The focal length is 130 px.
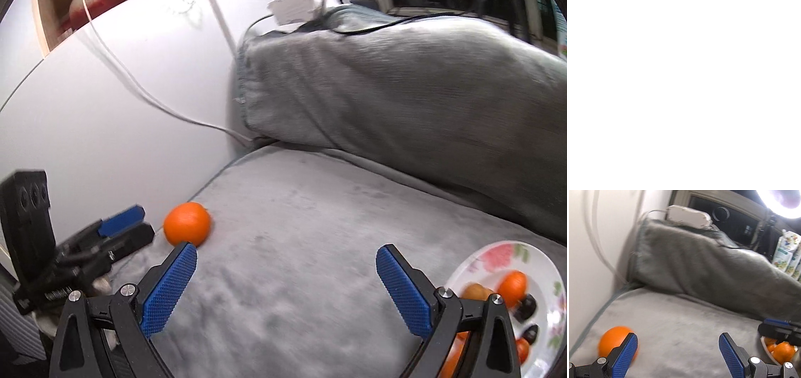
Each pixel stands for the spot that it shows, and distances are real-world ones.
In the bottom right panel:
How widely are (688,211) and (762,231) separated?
0.284 metres

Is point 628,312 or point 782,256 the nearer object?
point 628,312

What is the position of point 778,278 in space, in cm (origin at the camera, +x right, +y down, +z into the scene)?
(30.0, -2.9, 33.6)

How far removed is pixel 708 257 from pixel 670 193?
17.24 inches

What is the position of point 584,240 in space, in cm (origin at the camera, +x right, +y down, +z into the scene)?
(-16.4, -8.0, 15.8)

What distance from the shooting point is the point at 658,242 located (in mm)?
340

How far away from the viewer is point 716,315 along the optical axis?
14.26 inches

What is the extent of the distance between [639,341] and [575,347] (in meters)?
0.133

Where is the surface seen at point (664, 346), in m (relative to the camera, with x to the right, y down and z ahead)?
(-0.040, 0.121, 0.224)

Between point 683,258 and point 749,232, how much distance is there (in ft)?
3.256

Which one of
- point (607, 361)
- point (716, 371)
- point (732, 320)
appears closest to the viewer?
point (607, 361)

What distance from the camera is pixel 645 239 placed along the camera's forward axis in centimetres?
32.6

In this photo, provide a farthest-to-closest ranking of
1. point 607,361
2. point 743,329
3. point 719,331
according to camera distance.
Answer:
1. point 743,329
2. point 719,331
3. point 607,361

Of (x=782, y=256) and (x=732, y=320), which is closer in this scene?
(x=732, y=320)

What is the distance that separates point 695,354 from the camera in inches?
8.93

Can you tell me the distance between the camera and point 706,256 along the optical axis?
1.110 feet

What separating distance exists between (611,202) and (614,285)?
8.61 inches

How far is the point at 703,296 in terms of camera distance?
1.304 ft

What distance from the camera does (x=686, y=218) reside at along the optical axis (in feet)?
1.129

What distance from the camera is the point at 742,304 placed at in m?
0.383

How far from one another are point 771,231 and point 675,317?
47.6 cm

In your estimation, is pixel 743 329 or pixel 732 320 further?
pixel 732 320

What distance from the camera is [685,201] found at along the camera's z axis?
903 millimetres
